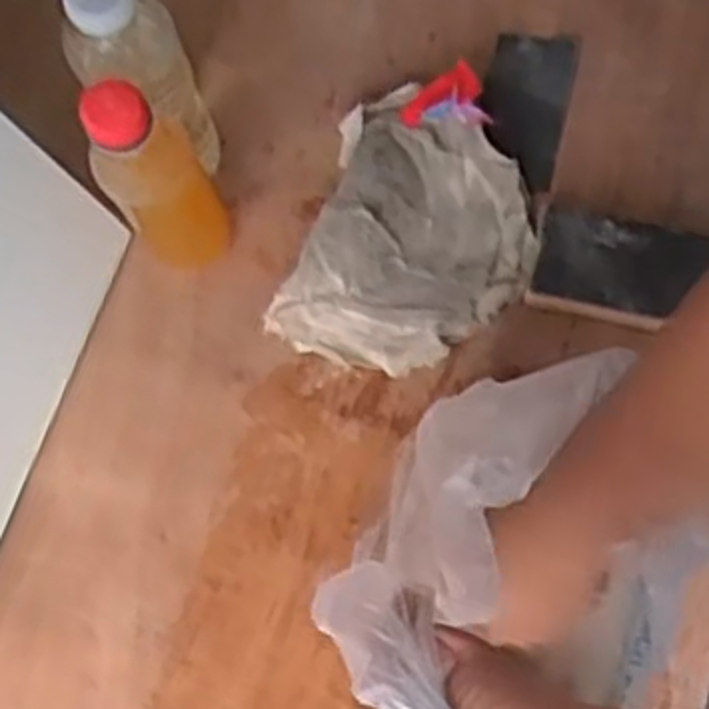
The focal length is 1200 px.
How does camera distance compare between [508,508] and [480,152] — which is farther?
[480,152]

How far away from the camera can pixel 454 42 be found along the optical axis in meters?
0.75

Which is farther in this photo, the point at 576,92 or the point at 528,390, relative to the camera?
the point at 576,92

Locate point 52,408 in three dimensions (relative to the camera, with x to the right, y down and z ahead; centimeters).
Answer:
(-17.2, 3.1, 69.9)

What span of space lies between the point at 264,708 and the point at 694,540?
269 millimetres

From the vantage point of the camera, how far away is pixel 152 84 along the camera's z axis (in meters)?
0.65

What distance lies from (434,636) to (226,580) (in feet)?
1.10

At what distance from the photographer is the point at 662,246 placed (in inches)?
26.63

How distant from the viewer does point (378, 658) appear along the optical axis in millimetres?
336

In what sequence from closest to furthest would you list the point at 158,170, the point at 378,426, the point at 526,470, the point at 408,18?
the point at 526,470 → the point at 158,170 → the point at 378,426 → the point at 408,18

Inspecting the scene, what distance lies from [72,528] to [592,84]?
1.316ft

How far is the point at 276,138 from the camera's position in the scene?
741 mm

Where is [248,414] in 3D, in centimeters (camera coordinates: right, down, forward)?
(-6.0, 3.4, 69.3)

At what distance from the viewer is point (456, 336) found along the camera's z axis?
0.68 meters

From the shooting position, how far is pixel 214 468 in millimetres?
688

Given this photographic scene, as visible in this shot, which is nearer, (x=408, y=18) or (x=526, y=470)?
(x=526, y=470)

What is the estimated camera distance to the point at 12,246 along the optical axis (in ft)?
2.25

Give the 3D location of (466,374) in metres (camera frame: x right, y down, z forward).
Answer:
(0.065, 0.012, 0.695)

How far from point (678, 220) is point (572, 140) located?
0.279 ft

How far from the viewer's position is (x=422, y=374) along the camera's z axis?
2.257ft

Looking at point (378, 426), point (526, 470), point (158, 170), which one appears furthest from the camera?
point (378, 426)

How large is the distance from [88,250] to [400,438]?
0.21 m

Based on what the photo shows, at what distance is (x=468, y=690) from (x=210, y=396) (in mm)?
397
